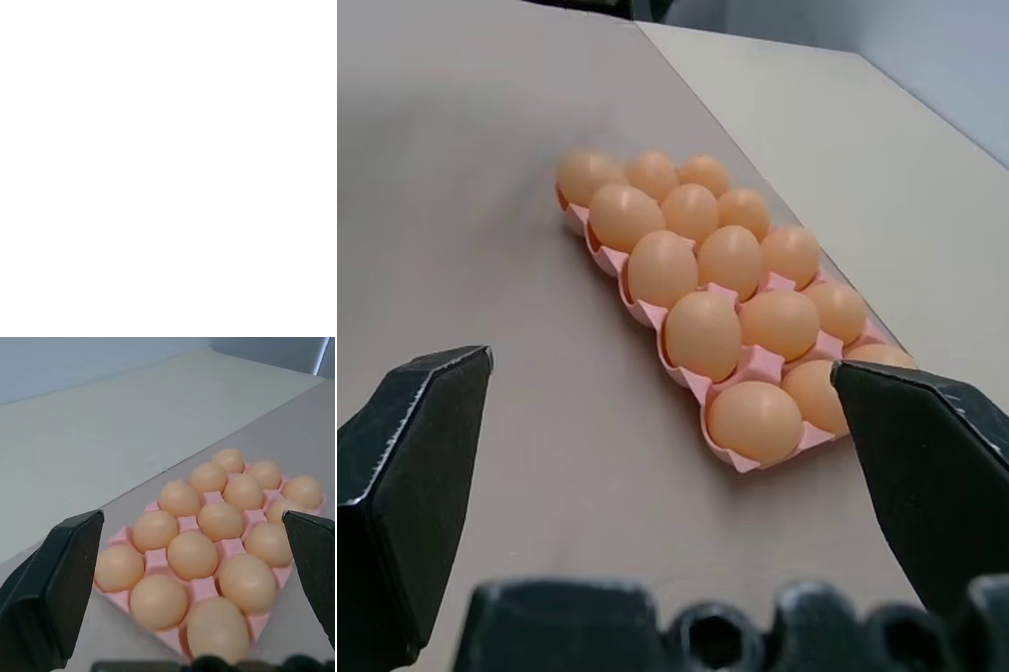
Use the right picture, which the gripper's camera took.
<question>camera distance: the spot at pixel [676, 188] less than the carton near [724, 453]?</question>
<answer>No.</answer>
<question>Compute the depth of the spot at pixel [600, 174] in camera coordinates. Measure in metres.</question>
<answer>Approx. 0.354 metres.</answer>
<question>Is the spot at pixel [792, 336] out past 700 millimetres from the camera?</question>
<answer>No.</answer>
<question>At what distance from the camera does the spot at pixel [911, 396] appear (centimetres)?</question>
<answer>Approx. 8.0 centimetres.</answer>
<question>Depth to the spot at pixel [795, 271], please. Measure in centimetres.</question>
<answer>Approx. 34.6 centimetres.</answer>
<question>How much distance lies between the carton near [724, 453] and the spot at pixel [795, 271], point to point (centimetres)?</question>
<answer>Approx. 14.0 centimetres.</answer>
